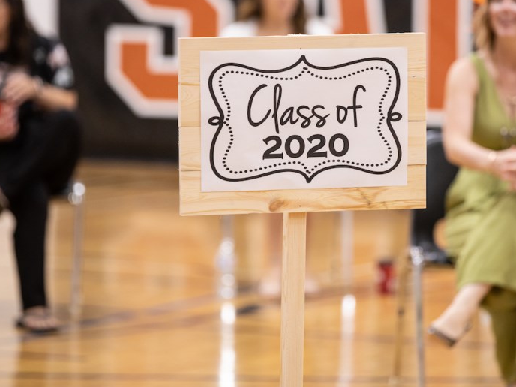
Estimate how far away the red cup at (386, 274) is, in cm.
1042.2
